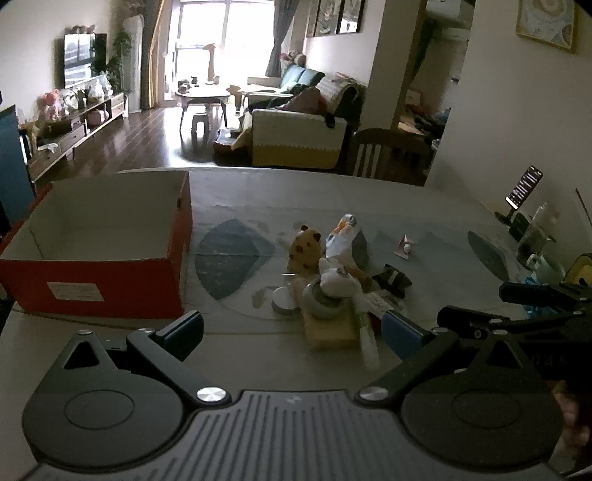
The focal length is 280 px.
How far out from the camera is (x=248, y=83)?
4.11 metres

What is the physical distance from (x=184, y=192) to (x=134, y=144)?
3.01 metres

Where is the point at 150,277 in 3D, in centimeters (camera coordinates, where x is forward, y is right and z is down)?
(26.8, -15.3, 3.2)

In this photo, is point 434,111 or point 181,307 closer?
point 181,307

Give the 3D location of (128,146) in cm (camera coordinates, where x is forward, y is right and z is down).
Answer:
(258.7, -186.3, -114.3)

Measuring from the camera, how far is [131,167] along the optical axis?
2219mm

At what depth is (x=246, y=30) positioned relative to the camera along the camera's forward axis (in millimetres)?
3507

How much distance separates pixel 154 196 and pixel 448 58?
512.5 cm

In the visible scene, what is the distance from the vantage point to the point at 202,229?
0.48m

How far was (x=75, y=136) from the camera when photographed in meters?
2.13

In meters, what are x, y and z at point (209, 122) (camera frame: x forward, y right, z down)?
(3.193, -1.080, -1.606)

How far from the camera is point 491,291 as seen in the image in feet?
1.49

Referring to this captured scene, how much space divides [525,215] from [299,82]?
119.77 inches

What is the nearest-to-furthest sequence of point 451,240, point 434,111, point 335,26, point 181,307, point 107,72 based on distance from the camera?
point 181,307 → point 451,240 → point 335,26 → point 107,72 → point 434,111

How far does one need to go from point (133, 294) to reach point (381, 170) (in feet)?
7.63

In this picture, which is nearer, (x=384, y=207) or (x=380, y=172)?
(x=384, y=207)

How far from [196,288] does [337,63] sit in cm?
286.6

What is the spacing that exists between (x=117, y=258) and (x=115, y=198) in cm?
10.9

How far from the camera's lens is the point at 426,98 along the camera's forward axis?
165.46 inches

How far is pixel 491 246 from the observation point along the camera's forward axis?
0.58 m

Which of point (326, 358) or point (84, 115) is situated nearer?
point (326, 358)

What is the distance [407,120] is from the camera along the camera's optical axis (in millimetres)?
3458

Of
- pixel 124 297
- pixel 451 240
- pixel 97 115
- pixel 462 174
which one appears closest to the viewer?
pixel 124 297
